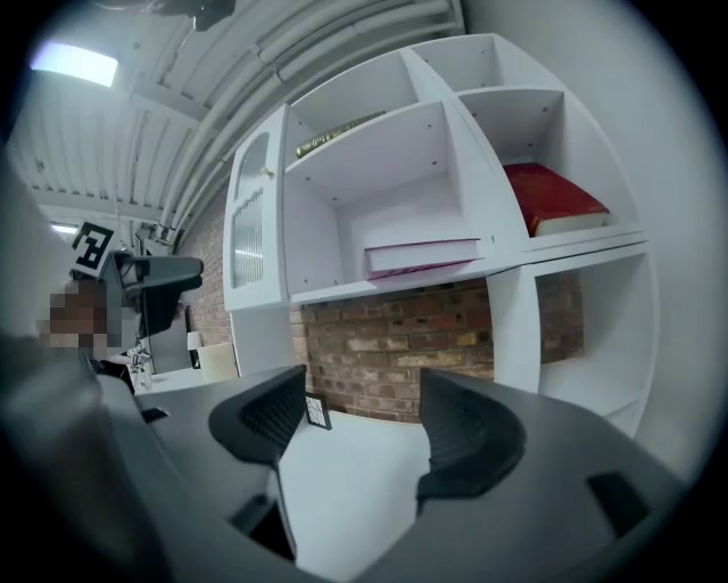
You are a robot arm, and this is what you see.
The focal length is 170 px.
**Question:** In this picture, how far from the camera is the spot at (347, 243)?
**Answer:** 55.5 cm

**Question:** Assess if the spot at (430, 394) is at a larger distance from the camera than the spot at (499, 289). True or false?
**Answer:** false

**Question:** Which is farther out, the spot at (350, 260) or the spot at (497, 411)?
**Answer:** the spot at (350, 260)

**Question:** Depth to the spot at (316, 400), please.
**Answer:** 58.1 cm

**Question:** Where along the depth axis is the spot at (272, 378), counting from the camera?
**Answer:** 6.9 cm

